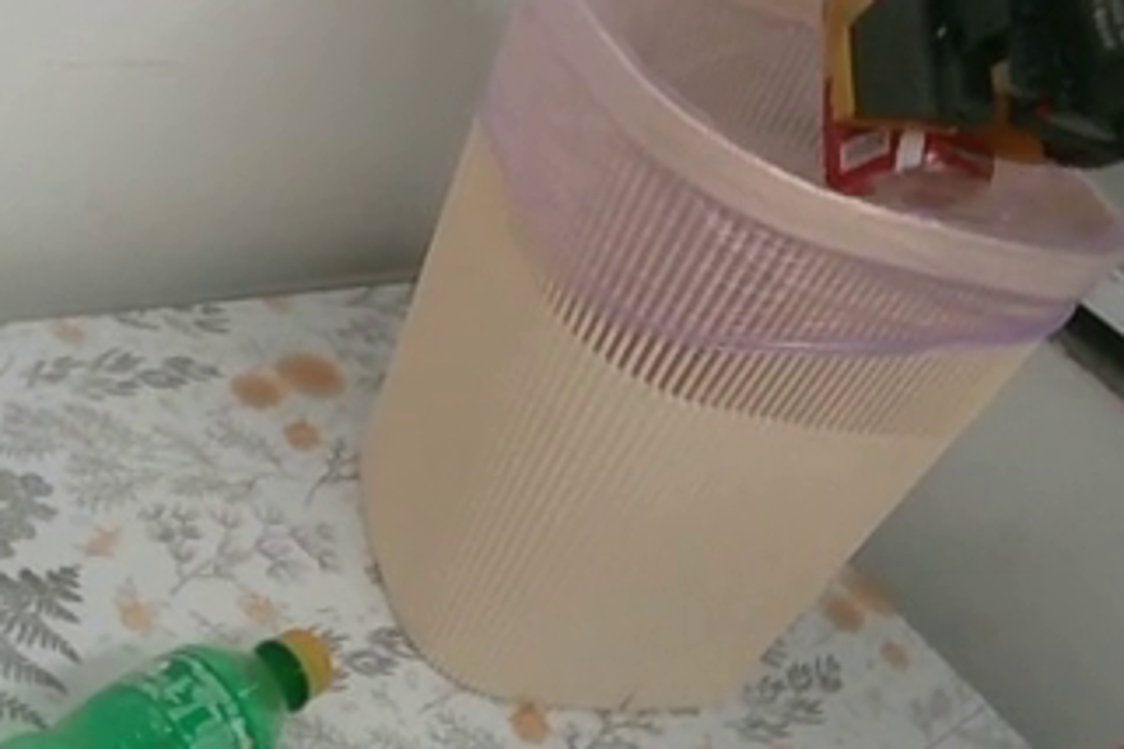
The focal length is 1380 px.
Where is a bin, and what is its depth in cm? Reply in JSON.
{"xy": [656, 474], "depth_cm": 54.9}
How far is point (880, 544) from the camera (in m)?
0.974
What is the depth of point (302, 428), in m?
0.749
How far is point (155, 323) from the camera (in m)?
0.770
